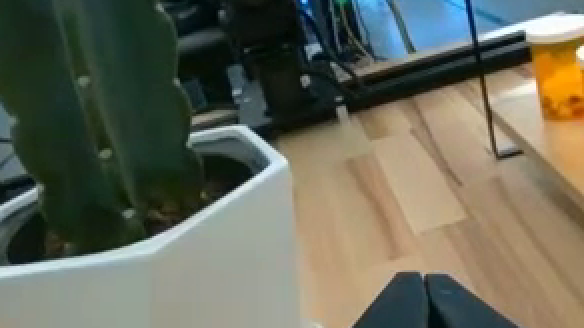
Prompt: Find the depth of the point at (495, 263).
A. 83.9 centimetres
B. 182.1 centimetres
C. 38.6 centimetres
D. 17.8 centimetres
Response: C.

Prompt: Find the depth of the point at (471, 229).
A. 68.4 centimetres
B. 43.0 centimetres
Response: B.

Prompt: Find the depth of the point at (451, 99).
A. 67.2 centimetres
B. 39.7 centimetres
Response: A.

Prompt: Find the depth of the point at (277, 143).
A. 70.0 centimetres
B. 151.9 centimetres
C. 329.7 centimetres
D. 32.3 centimetres
Response: A.

Prompt: Find the depth of the point at (49, 65).
A. 5.5 centimetres
B. 11.3 centimetres
C. 2.6 centimetres
D. 23.5 centimetres
Response: D.

Prompt: Find the depth of the point at (411, 323).
A. 12.7 centimetres
B. 8.2 centimetres
Response: B.

